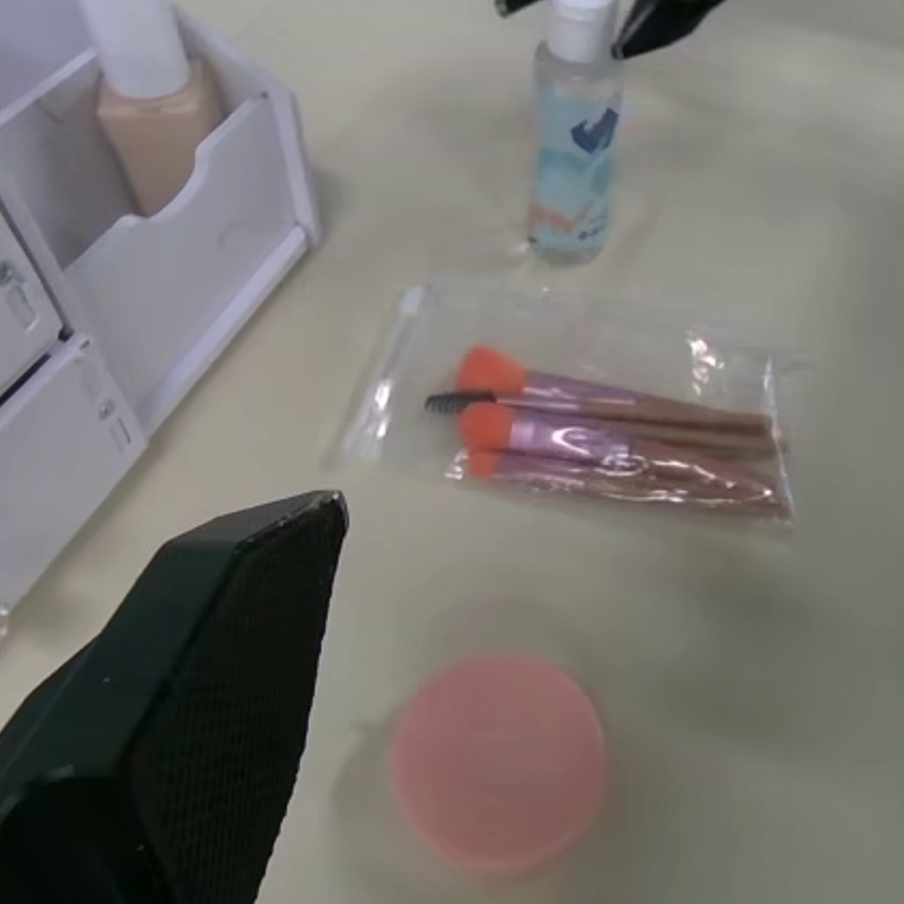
Input: Cropping steadily from the left border, which object starts losing pixels first: the beige bottle at (157, 97) or the pink sponge?
Output: The beige bottle.
Input: In a mirrored copy of the camera image, which side of the beige bottle at (157, 97) would the pink sponge appear on: right or left?
Output: Left.
